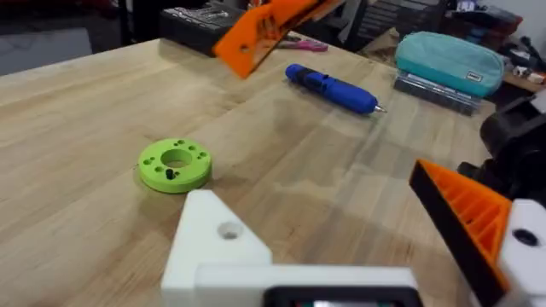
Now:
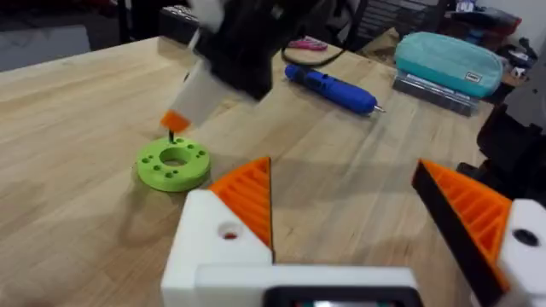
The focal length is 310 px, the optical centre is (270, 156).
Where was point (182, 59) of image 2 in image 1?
[183, 61]
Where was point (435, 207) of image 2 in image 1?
[433, 207]
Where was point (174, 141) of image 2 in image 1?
[175, 143]
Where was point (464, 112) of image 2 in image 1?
[465, 112]
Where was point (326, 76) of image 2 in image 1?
[327, 76]
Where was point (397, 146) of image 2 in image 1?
[399, 146]
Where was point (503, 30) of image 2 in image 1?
[505, 29]
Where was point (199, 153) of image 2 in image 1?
[200, 154]
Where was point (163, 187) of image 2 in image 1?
[164, 188]
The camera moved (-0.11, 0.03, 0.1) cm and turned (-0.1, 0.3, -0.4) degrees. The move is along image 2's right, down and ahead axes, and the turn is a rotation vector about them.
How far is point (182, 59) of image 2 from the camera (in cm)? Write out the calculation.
In image 1: (183, 61)
Lens distortion: small
Without the rotation = (183, 61) rotated by (0.1, -0.3, 0.4) degrees = (182, 60)
Disparity in y = 60 − 59 = 1 px, too small to triangulate
Estimated depth ≈ 67.4 cm
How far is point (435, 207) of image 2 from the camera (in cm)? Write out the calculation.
In image 1: (433, 207)
Lens distortion: small
Without the rotation = (433, 207) rotated by (0.1, -0.3, 0.4) degrees = (431, 207)
Disparity in x = 431 − 435 = -4 px, too small to triangulate
Estimated depth ≈ 15.1 cm
